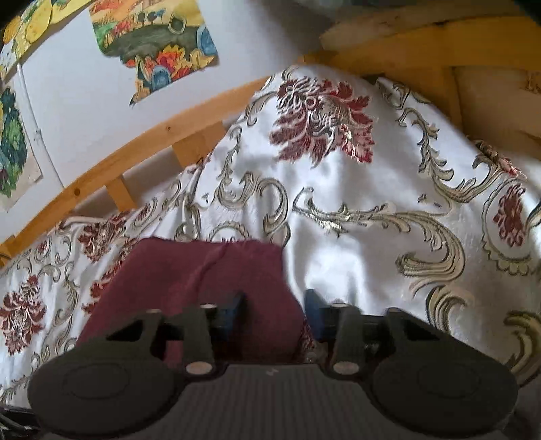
Input: I wonder if the spot at pixel (362, 187) is further away from the camera than the spot at pixel (190, 154). Write 1 for yes and 0 for no.
Output: 0
Input: Estimate how far the spot at pixel (146, 137) lies from the spot at pixel (362, 187) in the physical scene. (Unit: cm)
Output: 44.8 centimetres
Input: Out of the spot at pixel (457, 254) and the spot at pixel (257, 258), which one is the farther away?
Output: the spot at pixel (257, 258)
Input: depth check: the spot at pixel (115, 219) vs the spot at pixel (341, 255), which is farther
Output: the spot at pixel (115, 219)
Input: The spot at pixel (190, 154) from the spot at pixel (115, 219), distance, in cm?
Output: 22.1 centimetres
Input: Find the distance between the spot at pixel (146, 137) and the camera. (Unit: cm)
Output: 45.1 centimetres
